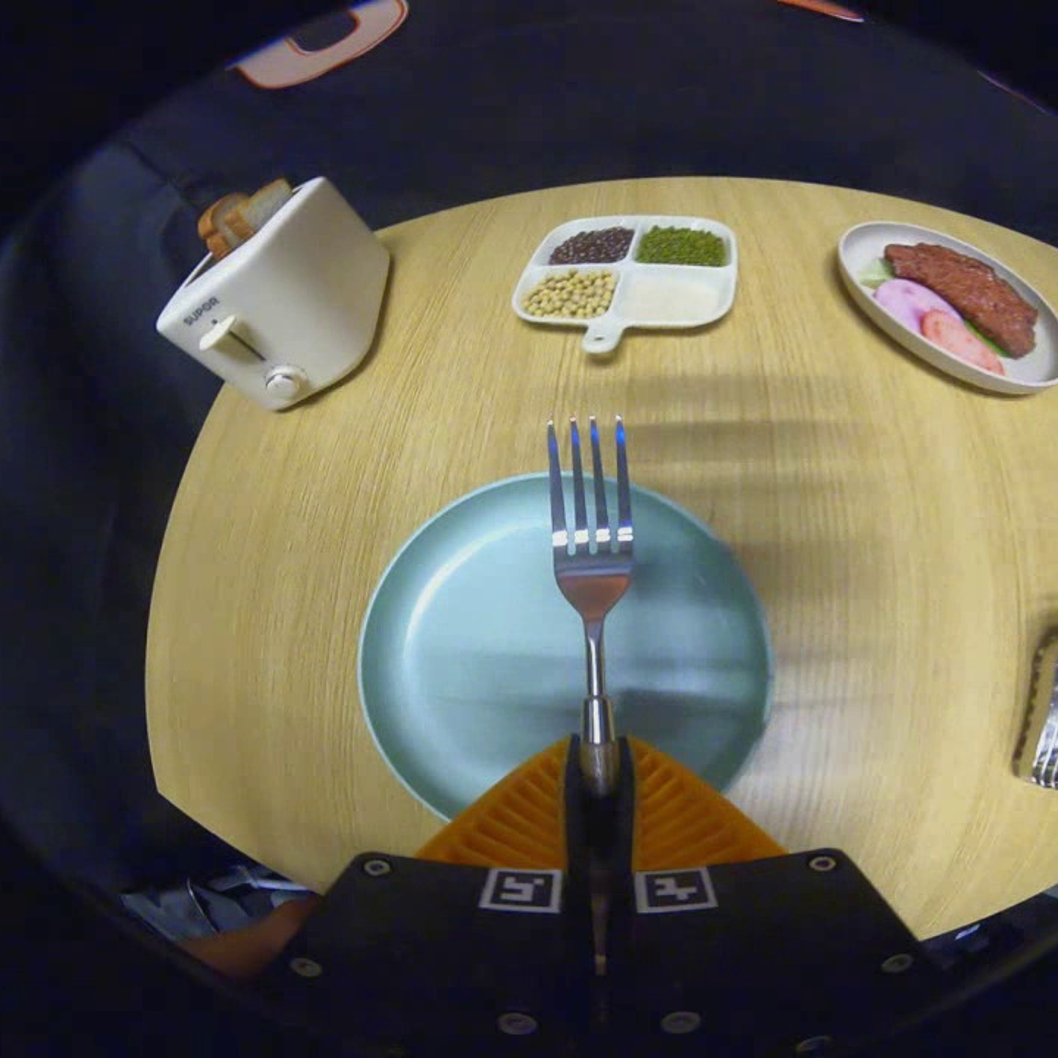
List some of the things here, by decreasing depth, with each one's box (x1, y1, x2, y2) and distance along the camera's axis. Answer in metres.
white divided tray: [511, 215, 738, 356]; 0.299 m
white toaster: [157, 176, 391, 410]; 0.253 m
light blue plate: [359, 475, 771, 818]; 0.246 m

